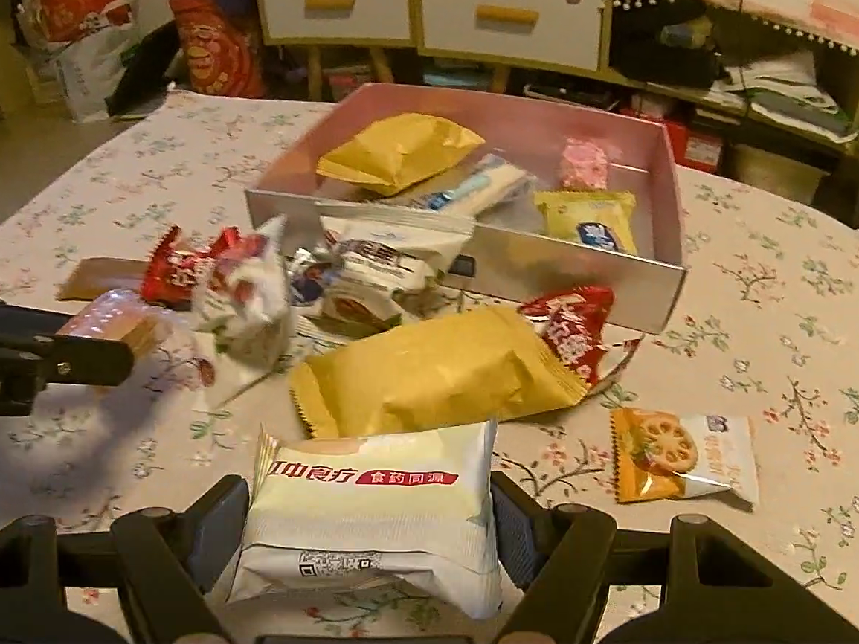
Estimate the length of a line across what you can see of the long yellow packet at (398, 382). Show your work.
Real size ≈ 10.9 cm
Endpoints: (297, 403), (553, 352)
Size in the image = √((553 − 297)² + (403 − 352)²) = 261 px
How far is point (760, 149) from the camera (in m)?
0.82
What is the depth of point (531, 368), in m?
0.21
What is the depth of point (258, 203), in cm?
31.7
